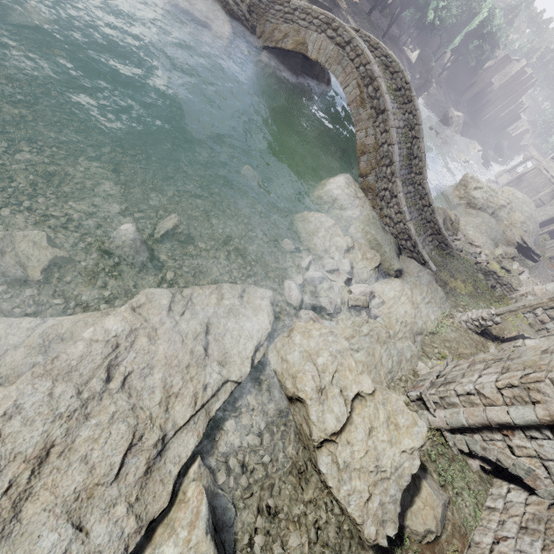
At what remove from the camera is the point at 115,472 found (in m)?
4.36

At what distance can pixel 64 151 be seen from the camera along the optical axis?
8173 millimetres

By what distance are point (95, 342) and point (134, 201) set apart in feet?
16.0

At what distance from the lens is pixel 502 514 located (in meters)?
6.57

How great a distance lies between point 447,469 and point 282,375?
5.15m

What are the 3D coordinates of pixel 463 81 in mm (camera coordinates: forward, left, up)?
(61374, -40601, 42698)

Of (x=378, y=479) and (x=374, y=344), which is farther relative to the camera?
(x=374, y=344)

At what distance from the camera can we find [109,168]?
28.4ft

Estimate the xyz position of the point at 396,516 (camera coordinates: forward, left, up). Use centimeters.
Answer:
(488, -209, -418)

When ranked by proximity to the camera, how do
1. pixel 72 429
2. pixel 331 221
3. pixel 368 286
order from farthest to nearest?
pixel 331 221 > pixel 368 286 > pixel 72 429

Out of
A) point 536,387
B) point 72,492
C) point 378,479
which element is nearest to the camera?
point 72,492

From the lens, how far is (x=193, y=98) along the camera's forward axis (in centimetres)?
1261

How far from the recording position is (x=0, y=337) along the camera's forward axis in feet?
16.3

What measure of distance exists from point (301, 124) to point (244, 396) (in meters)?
16.2

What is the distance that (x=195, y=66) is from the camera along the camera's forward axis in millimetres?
13613

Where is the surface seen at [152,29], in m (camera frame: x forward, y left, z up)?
(12.88, 5.68, 11.35)

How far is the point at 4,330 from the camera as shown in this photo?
200 inches

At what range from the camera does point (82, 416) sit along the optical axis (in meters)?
4.57

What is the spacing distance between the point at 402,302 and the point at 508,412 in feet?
16.7

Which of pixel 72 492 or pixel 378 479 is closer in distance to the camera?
pixel 72 492

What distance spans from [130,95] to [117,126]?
1977 mm

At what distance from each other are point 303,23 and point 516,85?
83322 mm

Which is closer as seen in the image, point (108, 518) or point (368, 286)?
point (108, 518)
